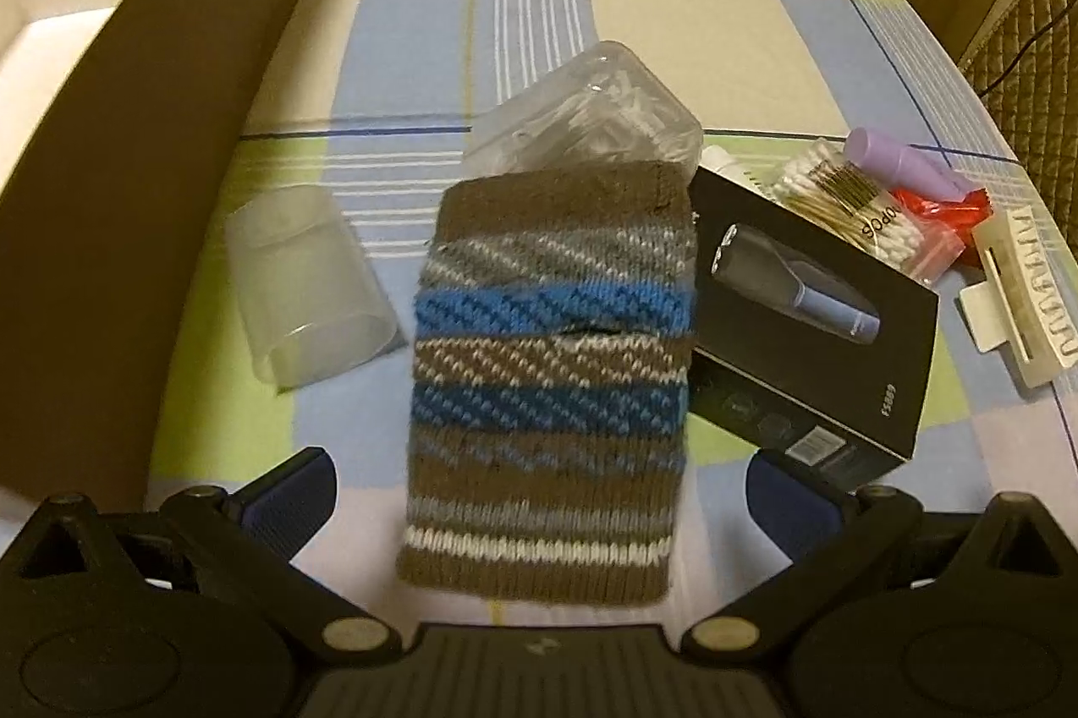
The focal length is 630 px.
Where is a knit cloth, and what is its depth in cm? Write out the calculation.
Pixel: (555, 300)
Edge pixels: (535, 599), (564, 168)
Span in the image = sqrt((564 - 535)^2 + (599 - 168)^2) = 432 px
Physical span ≈ 13.8 cm
Depth = focal length * physical span / span in the image = 630 * 13.8 / 432 = 20.1 cm
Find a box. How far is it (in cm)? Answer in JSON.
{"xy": [813, 342], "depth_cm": 20.3}
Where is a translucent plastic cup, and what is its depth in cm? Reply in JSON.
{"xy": [315, 308], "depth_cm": 20.6}
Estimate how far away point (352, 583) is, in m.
0.187
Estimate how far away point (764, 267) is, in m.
0.217
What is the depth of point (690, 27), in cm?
36.2
